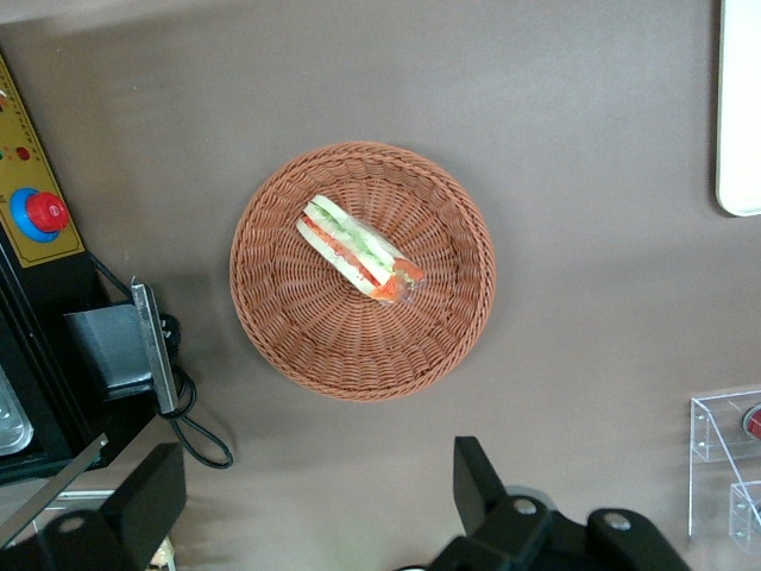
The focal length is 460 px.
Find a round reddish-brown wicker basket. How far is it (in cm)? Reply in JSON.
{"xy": [345, 345], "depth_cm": 57.7}
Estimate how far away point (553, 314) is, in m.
0.574
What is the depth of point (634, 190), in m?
0.530
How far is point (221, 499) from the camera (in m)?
0.666
